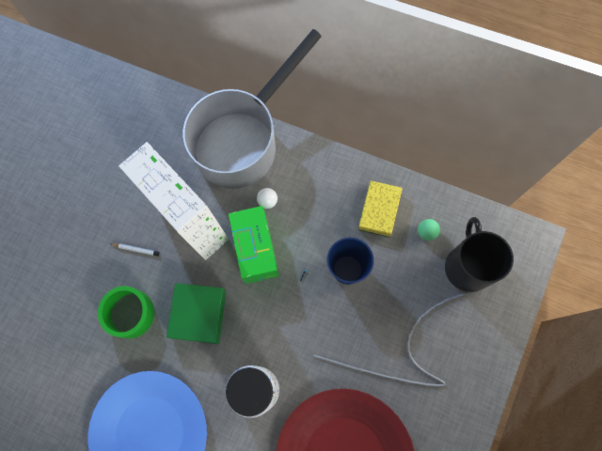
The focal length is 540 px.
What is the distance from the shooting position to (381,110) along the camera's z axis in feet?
4.688

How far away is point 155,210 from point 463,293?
60.5 cm

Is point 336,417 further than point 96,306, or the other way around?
point 96,306

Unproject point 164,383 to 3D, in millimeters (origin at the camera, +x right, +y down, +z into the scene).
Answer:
(-247, 286, 970)

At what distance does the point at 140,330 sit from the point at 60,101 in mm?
539

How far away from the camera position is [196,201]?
2.757ft

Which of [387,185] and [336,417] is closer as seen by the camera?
[336,417]

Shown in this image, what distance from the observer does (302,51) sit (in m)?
1.023

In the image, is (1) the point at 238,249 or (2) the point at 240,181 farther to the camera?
(2) the point at 240,181

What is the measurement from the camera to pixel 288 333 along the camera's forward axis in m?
1.002

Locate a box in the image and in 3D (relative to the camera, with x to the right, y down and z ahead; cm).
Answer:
(253, 244), at (-8.6, 3.5, 97.9)

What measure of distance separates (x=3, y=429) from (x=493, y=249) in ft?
3.110

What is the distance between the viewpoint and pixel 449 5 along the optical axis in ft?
6.841

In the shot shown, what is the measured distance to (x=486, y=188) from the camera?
5.262 feet

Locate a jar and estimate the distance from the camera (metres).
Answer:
[252,391], 0.860 metres

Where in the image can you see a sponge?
[380,209]

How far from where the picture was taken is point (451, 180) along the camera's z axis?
65.05 inches

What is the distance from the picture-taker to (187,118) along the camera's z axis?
1018mm

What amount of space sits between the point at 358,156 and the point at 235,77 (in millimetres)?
665

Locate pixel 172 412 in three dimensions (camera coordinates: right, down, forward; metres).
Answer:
(-0.231, 0.336, 0.967)

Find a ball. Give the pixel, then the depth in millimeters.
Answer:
(428, 229), 1006 millimeters
